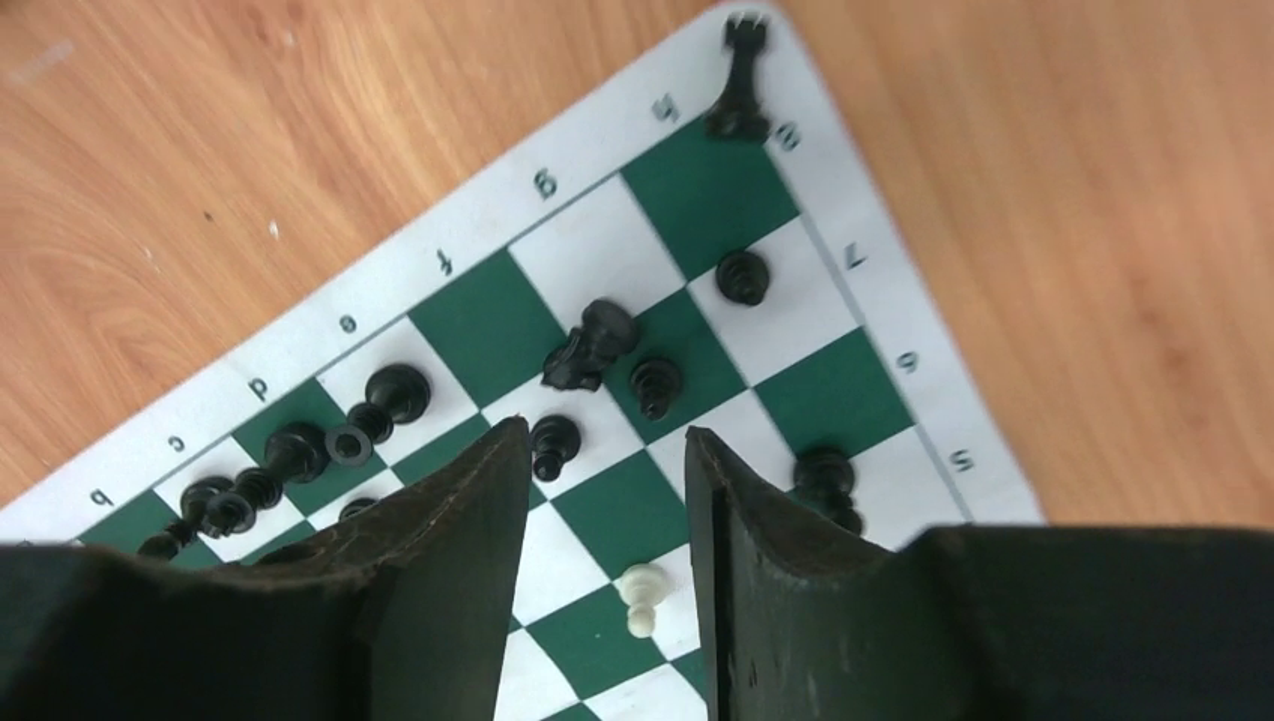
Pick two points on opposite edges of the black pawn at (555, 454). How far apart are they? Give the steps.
True size ≈ 1.9 cm
Endpoints: (555, 415), (555, 478)
Apparent size = 478 - 415 = 63 px
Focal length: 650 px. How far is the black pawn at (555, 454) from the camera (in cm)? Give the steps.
Distance = focal length · true size / apparent size = 650 · 1.9 / 63 = 19.6 cm
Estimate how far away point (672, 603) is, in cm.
22.0
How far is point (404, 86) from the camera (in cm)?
17.0
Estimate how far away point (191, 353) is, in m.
0.198
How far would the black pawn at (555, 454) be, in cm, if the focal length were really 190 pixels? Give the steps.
Distance = focal length · true size / apparent size = 190 · 1.9 / 63 = 5.7 cm
